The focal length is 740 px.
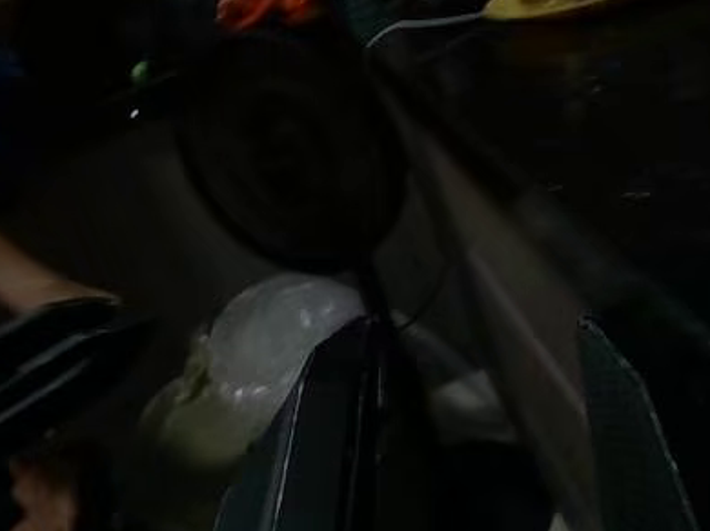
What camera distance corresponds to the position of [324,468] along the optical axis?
0.252 feet

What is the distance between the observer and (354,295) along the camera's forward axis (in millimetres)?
1173

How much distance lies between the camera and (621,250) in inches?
9.09

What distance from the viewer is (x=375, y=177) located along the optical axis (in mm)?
854

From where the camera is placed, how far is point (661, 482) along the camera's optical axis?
0.075m

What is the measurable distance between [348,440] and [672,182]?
0.209 metres

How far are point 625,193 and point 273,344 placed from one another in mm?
867

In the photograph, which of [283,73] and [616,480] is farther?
[283,73]

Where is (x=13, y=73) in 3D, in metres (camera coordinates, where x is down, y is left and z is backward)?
(-0.283, 0.499, -1.112)

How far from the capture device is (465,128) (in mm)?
409

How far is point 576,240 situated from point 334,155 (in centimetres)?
64.1

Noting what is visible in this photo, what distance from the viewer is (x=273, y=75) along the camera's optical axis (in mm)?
869

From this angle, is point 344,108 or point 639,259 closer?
point 639,259

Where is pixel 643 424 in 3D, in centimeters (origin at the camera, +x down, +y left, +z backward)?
(1.8, -3.2, -8.1)

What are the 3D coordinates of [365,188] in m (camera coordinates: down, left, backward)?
(-0.092, -0.011, -0.866)

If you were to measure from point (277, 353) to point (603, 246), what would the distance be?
0.859m

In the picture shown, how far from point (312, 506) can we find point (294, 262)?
89.2cm

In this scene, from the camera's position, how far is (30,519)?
974 millimetres

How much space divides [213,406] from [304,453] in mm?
1096

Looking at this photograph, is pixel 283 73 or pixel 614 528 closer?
pixel 614 528

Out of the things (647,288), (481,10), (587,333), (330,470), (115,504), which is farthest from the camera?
(115,504)

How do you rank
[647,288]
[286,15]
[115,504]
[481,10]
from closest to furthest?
[647,288] < [481,10] < [115,504] < [286,15]

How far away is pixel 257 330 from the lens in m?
1.125
